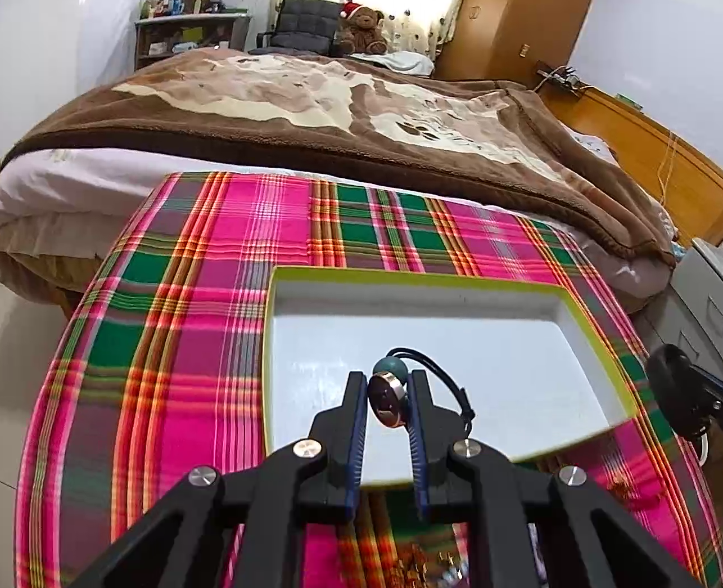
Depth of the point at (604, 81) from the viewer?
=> Approximately 1282 millimeters
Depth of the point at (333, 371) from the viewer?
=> Approximately 224 millimeters
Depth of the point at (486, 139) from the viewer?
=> Approximately 1048 millimeters
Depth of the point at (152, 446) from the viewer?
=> Approximately 159 millimeters
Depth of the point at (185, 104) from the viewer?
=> Approximately 612 millimeters
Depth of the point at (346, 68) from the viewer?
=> Approximately 1415 millimeters
